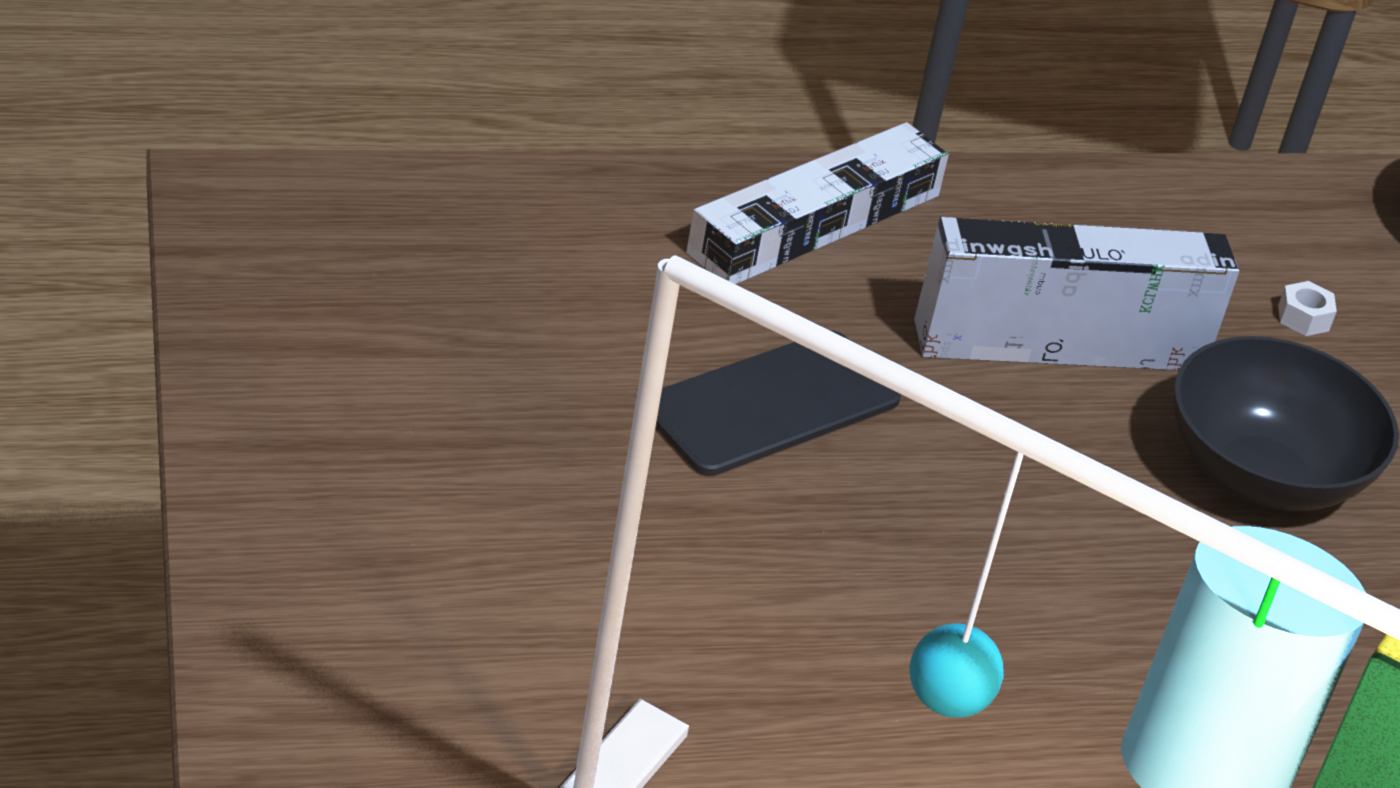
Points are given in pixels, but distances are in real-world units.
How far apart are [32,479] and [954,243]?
1.22 m

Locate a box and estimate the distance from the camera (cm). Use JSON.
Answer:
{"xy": [816, 203], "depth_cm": 167.2}

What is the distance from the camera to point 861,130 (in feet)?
10.26

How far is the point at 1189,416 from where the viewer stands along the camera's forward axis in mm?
1589

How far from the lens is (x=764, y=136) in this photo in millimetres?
3089

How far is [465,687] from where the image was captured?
137.1cm

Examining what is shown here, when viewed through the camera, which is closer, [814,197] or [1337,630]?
[1337,630]

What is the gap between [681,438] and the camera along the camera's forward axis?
1.53 metres

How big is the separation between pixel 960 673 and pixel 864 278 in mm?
609

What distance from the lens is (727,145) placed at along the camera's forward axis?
3.06 meters

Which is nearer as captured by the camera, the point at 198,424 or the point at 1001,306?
the point at 198,424

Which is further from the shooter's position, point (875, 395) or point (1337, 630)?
point (875, 395)

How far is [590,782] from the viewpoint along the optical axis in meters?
1.29

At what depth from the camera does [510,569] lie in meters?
1.44

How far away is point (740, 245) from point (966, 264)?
0.477 ft

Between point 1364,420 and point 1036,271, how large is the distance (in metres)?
0.22

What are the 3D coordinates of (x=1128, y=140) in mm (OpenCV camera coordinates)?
(518, -307, 3188)

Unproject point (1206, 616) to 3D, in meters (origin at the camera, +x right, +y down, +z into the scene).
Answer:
(0.199, 0.087, 1.034)
